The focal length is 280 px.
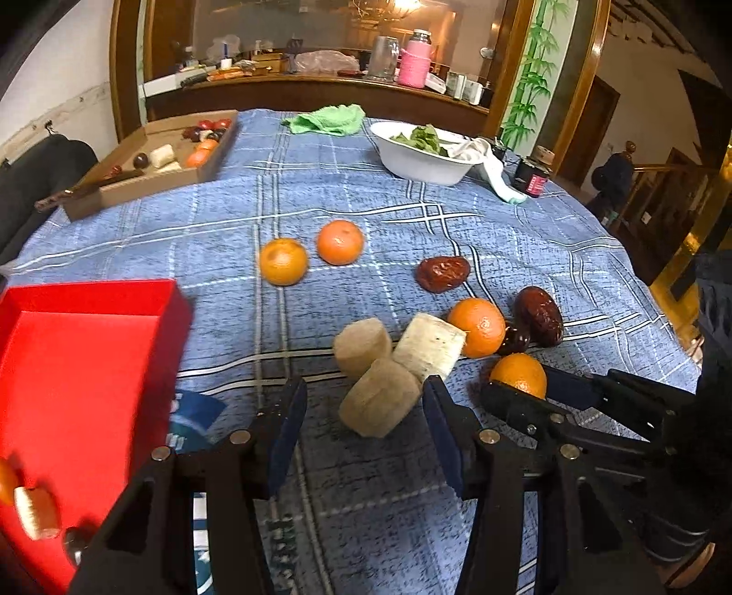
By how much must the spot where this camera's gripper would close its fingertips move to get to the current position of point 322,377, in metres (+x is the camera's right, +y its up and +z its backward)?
(-0.023, -0.002, -0.016)

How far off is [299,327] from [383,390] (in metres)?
0.078

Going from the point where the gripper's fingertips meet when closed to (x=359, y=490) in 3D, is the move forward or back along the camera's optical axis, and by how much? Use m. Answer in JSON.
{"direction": "back", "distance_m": 0.019}

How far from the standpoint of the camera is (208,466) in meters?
0.058

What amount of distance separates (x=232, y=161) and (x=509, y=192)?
388mm

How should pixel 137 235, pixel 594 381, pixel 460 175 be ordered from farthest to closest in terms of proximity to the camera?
pixel 460 175 > pixel 137 235 > pixel 594 381

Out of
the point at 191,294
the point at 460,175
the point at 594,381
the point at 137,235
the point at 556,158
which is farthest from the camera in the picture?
the point at 556,158

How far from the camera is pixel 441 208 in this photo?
0.257 meters

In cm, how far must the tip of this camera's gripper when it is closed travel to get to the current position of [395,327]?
5.4

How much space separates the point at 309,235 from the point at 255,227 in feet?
0.144

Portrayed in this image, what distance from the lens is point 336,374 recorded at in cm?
14.9

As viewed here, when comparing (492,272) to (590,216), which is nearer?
(492,272)

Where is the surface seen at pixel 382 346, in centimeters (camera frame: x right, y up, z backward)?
(0.8, -1.9, -13.7)

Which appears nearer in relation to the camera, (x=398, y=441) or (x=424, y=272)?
(x=398, y=441)

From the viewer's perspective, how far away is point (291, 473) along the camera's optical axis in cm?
11.2

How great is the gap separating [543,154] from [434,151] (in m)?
0.218

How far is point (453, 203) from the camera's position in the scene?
292mm

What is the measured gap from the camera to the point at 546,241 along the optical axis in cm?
24.7

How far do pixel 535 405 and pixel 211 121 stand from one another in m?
0.579

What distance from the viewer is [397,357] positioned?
0.135 meters

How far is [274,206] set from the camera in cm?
24.8

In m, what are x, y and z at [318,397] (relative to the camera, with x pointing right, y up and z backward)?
(-0.024, -0.046, -0.140)

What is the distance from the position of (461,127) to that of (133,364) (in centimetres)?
87.8

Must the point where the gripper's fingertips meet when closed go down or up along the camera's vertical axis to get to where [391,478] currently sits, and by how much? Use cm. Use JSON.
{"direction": "down", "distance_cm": 4.7}

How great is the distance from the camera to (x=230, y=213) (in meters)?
0.233

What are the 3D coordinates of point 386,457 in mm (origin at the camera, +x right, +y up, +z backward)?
(10, -73, -124)
